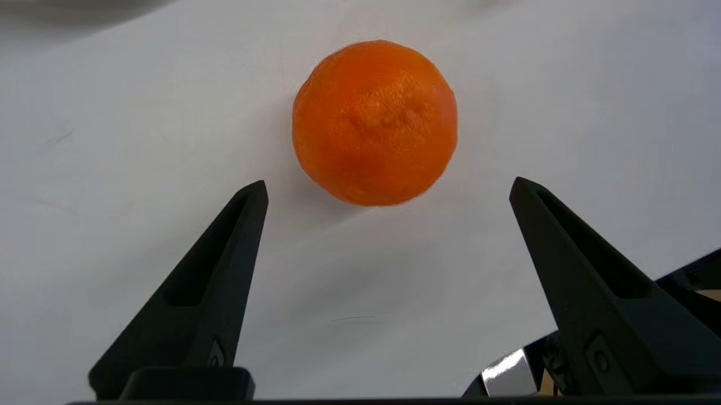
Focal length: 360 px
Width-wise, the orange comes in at 7cm.
